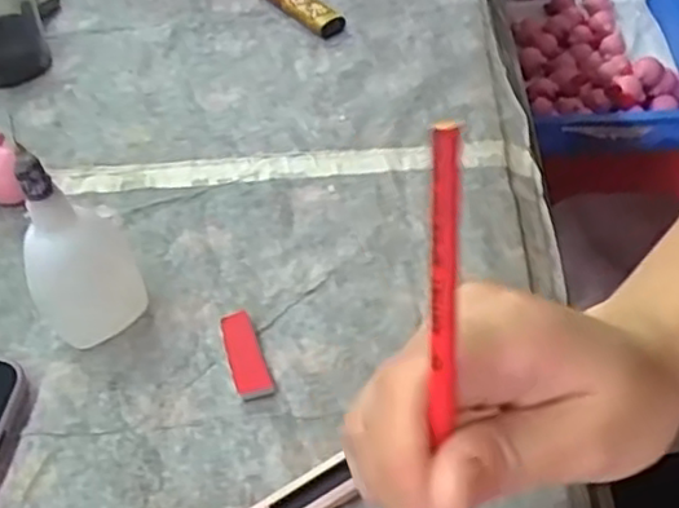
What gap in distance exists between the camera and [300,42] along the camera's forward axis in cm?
50.3

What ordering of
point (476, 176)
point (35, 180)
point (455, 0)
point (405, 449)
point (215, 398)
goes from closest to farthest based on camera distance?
point (405, 449) < point (35, 180) < point (215, 398) < point (476, 176) < point (455, 0)

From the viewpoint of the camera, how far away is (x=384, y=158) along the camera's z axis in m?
0.427

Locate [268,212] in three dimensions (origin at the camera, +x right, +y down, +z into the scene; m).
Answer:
(-0.036, -0.021, 0.401)

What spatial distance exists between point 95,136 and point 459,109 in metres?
0.208

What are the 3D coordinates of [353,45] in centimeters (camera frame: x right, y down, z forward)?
(0.9, -12.7, 49.2)

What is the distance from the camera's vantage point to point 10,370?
0.339m

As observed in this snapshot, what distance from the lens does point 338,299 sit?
1.190 feet

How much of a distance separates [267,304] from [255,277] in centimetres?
1.8

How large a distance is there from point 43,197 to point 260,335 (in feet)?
0.357

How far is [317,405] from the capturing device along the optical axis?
32.6 cm

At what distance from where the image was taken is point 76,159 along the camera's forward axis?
446 millimetres

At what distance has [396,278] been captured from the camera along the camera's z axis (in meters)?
0.368

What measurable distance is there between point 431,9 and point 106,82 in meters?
0.209

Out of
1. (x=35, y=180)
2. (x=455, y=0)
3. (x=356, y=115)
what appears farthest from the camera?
(x=455, y=0)

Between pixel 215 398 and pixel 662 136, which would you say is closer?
pixel 215 398

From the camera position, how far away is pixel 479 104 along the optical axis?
453mm

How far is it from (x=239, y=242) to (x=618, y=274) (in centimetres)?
90.0

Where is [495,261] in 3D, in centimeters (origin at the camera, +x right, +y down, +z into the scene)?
(7.3, 0.4, 37.4)

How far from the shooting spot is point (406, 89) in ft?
1.522

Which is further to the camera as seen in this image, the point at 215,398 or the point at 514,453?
the point at 215,398

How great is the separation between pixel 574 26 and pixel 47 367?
806 mm
